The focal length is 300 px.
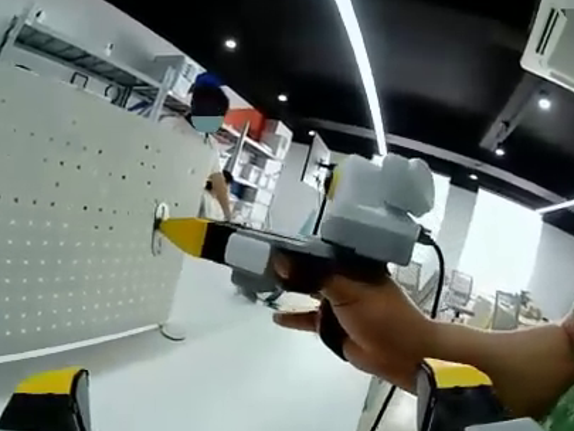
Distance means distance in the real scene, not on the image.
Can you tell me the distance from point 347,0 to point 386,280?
2.153 m

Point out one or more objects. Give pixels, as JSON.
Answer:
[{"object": "pale hook", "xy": [162, 210]}]

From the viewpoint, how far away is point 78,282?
0.343 metres

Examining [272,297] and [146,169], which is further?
[272,297]

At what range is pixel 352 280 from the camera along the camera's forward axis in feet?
0.614

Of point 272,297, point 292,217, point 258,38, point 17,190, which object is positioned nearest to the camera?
point 17,190

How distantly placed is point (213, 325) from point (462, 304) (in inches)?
174.35

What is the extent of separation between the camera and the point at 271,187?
5029 mm

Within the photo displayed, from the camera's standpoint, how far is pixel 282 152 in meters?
5.059

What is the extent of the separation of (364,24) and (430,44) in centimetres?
66.3

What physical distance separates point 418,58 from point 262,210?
3.428 m

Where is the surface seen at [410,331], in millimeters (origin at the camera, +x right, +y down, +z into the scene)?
(85, 75, 178)

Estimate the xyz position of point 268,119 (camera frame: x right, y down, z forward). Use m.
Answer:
(-0.304, -1.729, 5.226)

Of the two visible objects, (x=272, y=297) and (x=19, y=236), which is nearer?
(x=19, y=236)

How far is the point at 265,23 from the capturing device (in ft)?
9.099

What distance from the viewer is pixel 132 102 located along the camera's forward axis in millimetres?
2762

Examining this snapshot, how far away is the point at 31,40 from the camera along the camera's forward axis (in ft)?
4.346

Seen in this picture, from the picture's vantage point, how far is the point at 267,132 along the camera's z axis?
16.558ft
